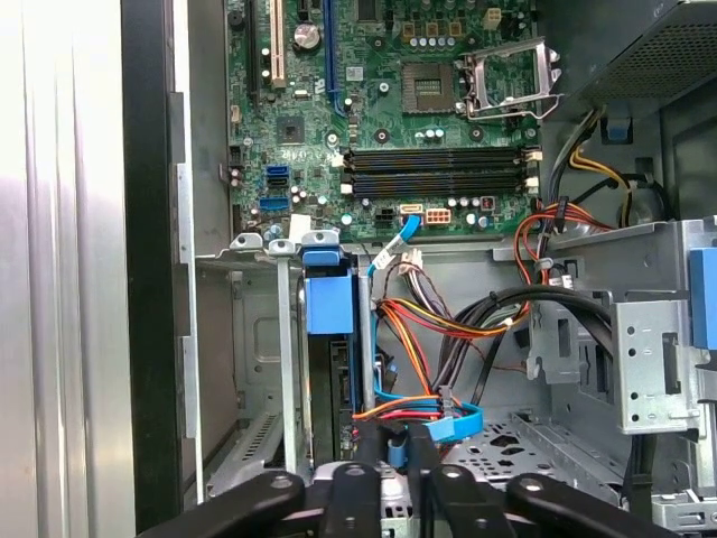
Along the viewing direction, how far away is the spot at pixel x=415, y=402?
From where the picture was taken, the spot at pixel x=415, y=402 is about 209 mm away.
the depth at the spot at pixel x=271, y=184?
In this image, the depth of the spot at pixel x=271, y=184 is roughly 352 mm.
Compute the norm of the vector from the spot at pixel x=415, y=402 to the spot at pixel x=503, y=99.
Straight-line distance, the spot at pixel x=415, y=402 to the spot at pixel x=503, y=99: 269 mm.
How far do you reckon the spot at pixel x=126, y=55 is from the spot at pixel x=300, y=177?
Measured point to point, the spot at pixel x=126, y=55 and the spot at pixel x=300, y=177 are 172 mm apart.
